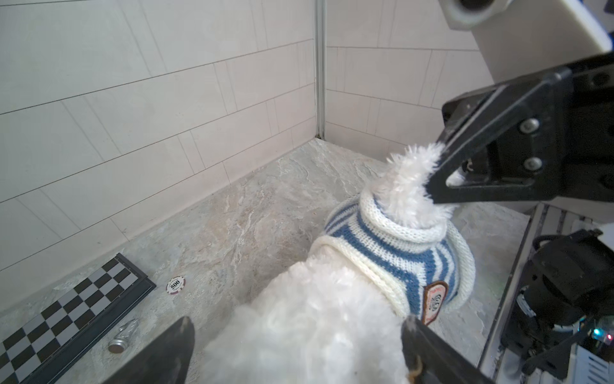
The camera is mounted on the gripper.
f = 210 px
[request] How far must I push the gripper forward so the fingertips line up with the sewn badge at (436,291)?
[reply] 45 mm
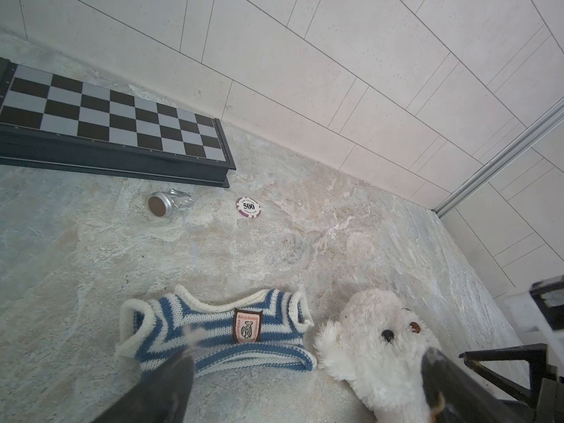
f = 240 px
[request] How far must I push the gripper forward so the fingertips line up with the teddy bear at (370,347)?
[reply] 116 mm
